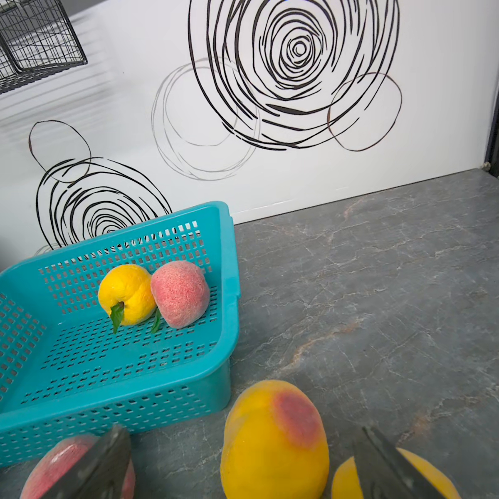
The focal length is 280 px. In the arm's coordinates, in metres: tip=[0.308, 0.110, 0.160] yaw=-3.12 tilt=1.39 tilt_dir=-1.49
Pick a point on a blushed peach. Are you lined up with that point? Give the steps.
Blushed peach: pixel (277, 458)
Spot straight below the gripper: below the picture
Gap right in the picture ~ -0.012 m
Gap up in the picture ~ 0.016 m
Picture right, in the arm's axes = (cos(yaw), sin(yaw)) = (cos(-3.12), sin(-3.12)) = (-1.000, -0.022)
Picture up, in the arm's axes = (-sin(yaw), cos(yaw)) = (0.022, -1.000)
Move = gap right * picture right + gap up * picture up = -0.012 * (-1.000, -0.022) + 0.016 * (0.022, -1.000) = (0.012, -0.016) m
Goal = tip + move = (0.308, 0.110) + (0.012, -0.016) = (0.320, 0.094) m
Distance to move = sqrt(0.012**2 + (-0.016)**2) = 0.02000 m
Lined up (within 0.02 m)? 0.02000 >= 0.02, so no
